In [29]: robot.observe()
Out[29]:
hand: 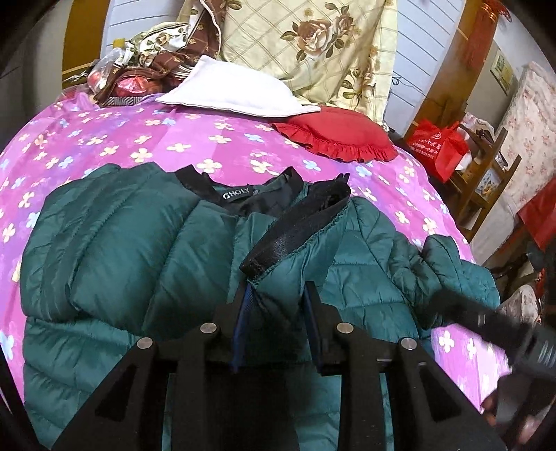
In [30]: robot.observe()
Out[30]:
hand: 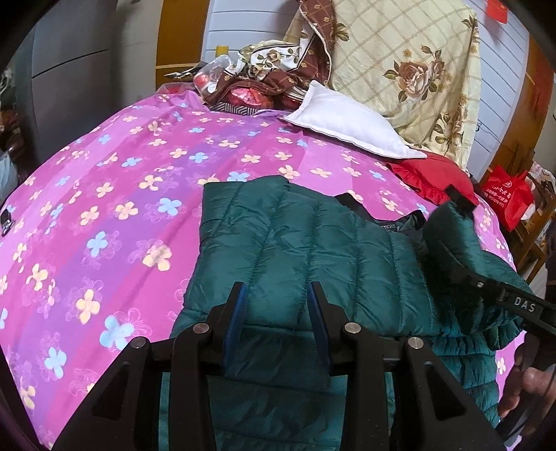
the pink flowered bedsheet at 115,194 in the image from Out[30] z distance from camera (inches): 10.9
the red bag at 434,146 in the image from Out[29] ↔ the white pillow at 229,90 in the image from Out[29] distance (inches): 40.2
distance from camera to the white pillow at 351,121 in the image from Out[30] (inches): 21.4
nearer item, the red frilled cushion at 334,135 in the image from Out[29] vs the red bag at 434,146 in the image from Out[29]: red frilled cushion
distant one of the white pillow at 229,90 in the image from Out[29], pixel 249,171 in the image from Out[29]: white pillow at 229,90 in the image from Out[29]
